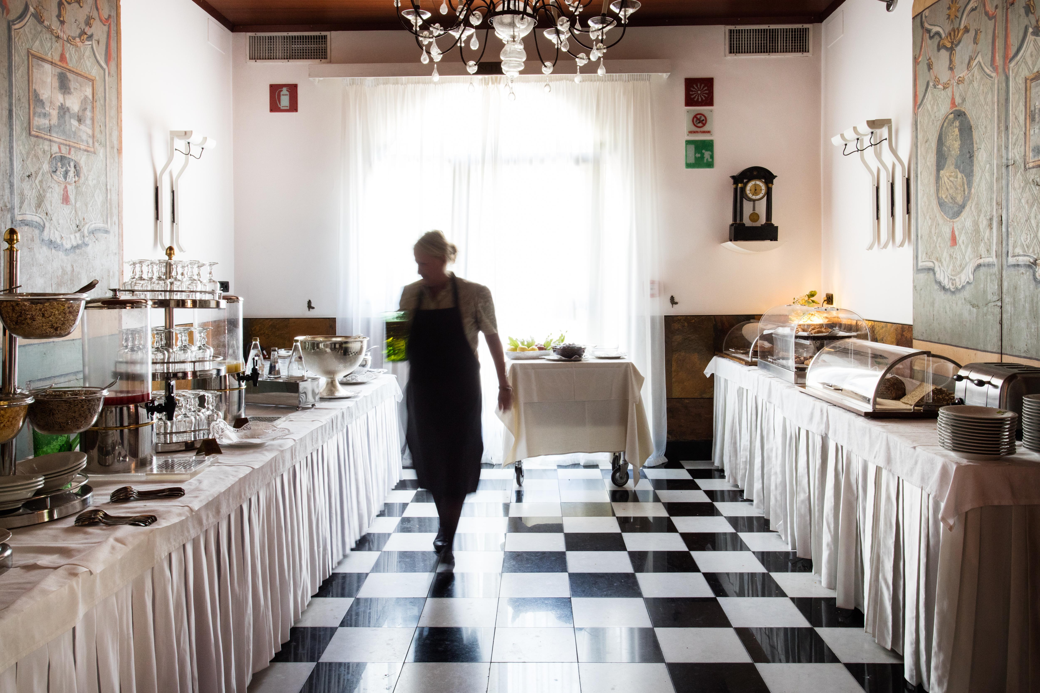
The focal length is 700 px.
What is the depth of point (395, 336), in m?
3.28
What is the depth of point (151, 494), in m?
1.81
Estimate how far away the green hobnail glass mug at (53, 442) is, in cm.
215.0
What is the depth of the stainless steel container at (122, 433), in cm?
201.0
